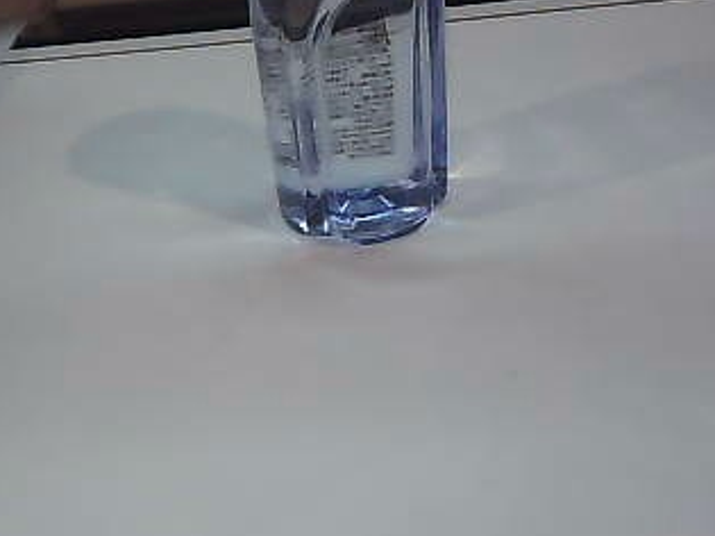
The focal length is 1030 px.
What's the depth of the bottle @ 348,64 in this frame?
330 mm.

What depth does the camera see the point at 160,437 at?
290 mm.

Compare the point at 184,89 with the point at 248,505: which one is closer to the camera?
The point at 248,505.

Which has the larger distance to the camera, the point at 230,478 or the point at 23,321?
The point at 23,321.

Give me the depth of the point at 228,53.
514 mm.

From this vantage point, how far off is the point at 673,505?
256 mm.

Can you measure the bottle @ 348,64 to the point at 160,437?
129 mm.

